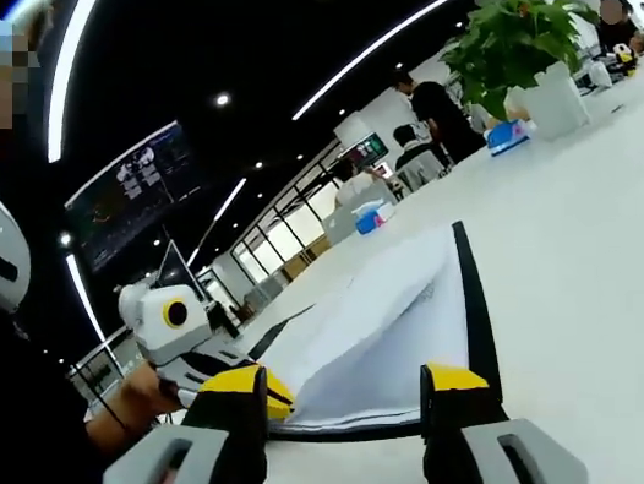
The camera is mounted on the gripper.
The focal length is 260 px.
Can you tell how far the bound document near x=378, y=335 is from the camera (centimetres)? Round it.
21cm
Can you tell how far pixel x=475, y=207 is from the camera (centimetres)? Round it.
35cm
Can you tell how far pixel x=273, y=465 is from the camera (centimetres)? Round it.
14cm
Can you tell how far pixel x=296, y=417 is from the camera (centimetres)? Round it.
17cm
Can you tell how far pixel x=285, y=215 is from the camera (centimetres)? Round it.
570cm
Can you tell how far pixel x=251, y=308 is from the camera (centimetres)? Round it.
580cm
